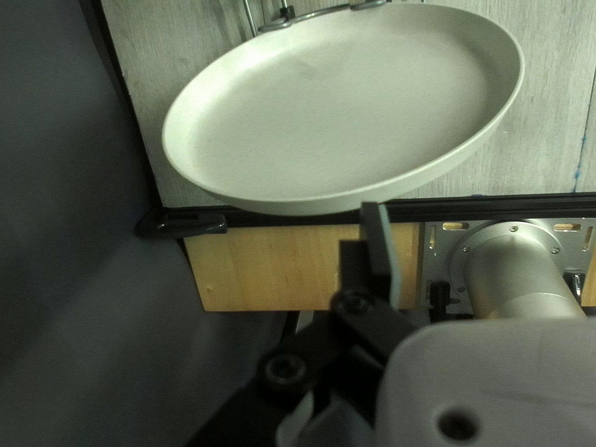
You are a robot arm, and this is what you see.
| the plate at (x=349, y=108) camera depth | 33.4 cm. |
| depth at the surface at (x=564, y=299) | 36.2 cm. |
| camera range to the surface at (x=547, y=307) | 35.5 cm. |
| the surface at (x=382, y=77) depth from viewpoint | 35.4 cm. |
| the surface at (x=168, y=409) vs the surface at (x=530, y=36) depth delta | 13.7 cm. |
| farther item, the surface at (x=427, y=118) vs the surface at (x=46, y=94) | The surface at (x=46, y=94). |
